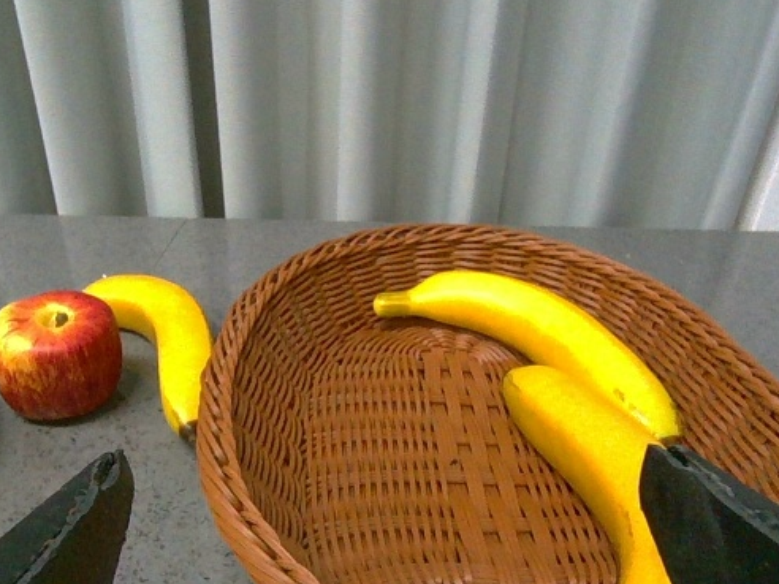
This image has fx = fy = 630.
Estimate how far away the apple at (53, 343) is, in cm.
36.7
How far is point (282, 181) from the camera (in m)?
0.659
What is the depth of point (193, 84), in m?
0.596
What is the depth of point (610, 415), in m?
0.290
